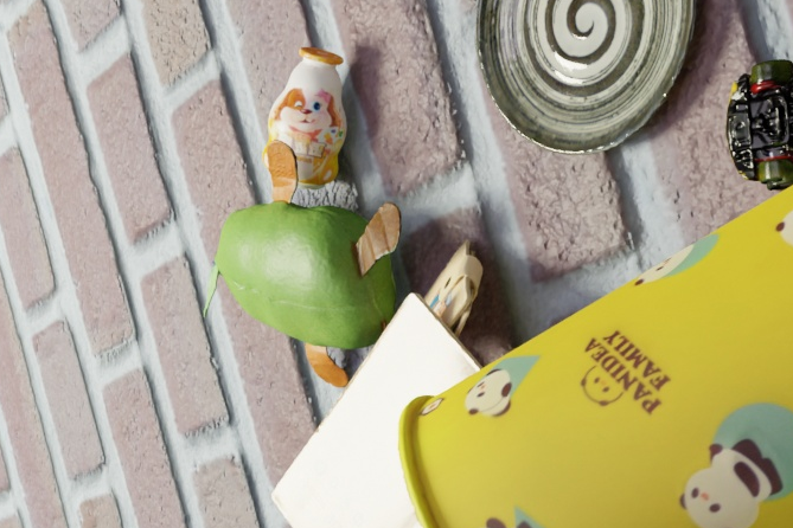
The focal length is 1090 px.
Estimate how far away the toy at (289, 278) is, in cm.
89.0
